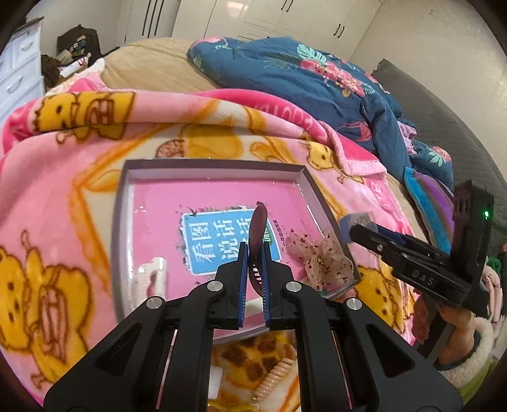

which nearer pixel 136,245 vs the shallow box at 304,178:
pixel 136,245
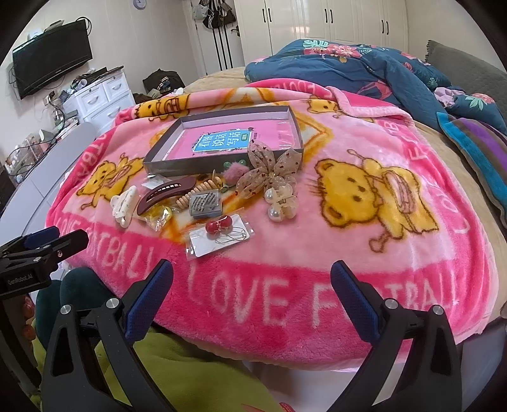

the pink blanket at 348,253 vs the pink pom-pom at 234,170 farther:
pink pom-pom
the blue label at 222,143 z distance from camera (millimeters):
404
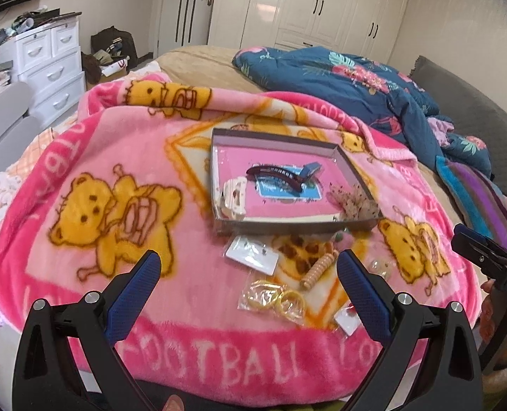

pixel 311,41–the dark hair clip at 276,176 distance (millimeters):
2622
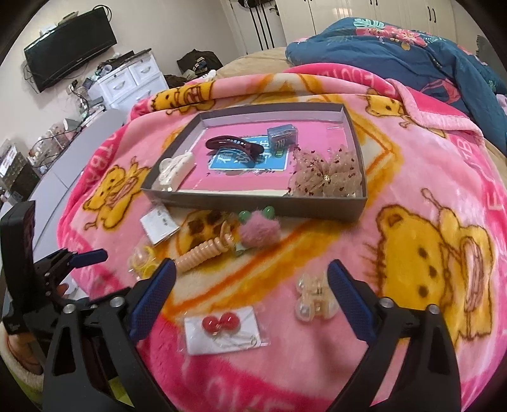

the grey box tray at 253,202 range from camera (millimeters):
212
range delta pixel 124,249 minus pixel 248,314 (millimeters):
87
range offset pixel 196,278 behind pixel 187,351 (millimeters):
48
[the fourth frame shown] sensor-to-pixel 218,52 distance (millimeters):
2161
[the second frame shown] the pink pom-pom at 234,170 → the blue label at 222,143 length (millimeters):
148
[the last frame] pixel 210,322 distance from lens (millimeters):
147
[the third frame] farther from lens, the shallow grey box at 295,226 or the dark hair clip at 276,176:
dark hair clip
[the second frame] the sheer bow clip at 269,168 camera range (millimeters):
283
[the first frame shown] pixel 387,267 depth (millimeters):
320
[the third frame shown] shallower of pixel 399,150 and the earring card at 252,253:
earring card at 252,253
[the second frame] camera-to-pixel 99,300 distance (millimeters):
199
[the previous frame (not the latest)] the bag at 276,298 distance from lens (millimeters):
246
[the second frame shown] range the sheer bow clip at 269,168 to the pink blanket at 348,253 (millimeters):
163
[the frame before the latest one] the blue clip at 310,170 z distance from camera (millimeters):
396
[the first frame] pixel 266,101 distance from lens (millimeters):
420
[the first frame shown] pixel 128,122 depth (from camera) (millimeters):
270
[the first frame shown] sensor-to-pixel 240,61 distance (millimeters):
479
